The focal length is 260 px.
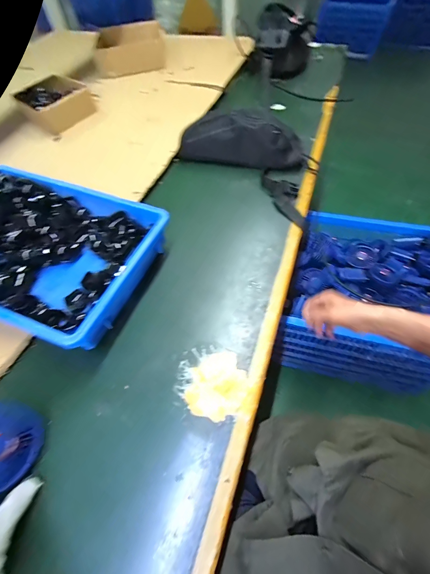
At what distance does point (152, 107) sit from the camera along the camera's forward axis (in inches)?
26.66

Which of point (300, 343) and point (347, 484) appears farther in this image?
point (300, 343)

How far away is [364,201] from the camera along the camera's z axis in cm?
172.8

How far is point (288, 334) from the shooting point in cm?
84.5

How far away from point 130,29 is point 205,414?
1098mm

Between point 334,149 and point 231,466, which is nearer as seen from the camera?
point 231,466

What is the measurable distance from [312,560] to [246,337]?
0.25m

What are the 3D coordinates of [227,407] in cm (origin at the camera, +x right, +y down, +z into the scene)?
(1.5, 15.4, 33.0)

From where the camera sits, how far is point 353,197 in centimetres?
175.2

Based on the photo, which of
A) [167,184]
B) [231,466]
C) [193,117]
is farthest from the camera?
[193,117]

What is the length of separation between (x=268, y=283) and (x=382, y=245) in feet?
2.34

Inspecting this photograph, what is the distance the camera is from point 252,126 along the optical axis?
531 mm

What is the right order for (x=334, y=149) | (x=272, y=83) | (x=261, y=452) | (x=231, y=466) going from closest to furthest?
(x=231, y=466) → (x=261, y=452) → (x=272, y=83) → (x=334, y=149)

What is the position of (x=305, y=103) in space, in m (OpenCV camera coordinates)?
(0.256, -0.520, 0.732)

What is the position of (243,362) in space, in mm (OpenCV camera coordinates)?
(40, 106, 359)

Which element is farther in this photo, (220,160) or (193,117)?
(193,117)

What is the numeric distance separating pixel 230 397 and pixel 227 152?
0.50 meters

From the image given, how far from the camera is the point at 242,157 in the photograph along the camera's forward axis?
0.57 m

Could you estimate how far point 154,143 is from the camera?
599 millimetres

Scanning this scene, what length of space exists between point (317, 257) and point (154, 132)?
61.5cm

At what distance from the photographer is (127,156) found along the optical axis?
1.951 ft

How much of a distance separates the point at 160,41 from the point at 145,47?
6.3 centimetres

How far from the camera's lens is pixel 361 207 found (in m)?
1.76
